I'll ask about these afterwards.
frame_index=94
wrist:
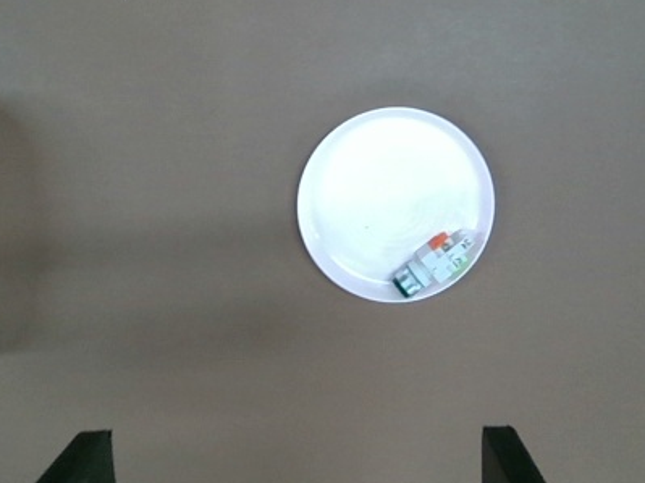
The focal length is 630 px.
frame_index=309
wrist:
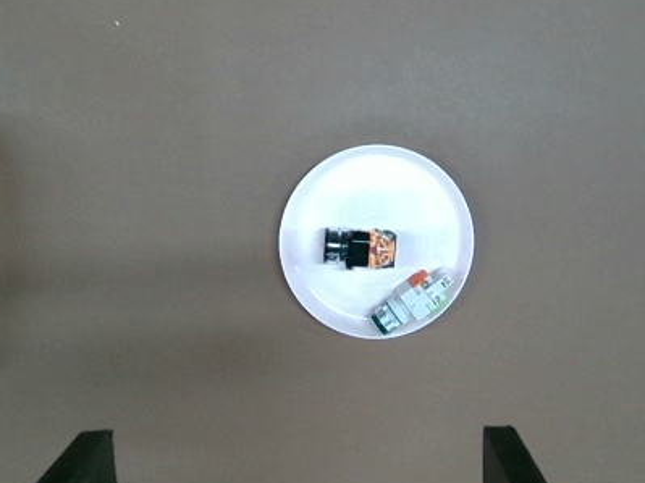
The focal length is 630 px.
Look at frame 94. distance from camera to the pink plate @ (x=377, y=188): 60 centimeters
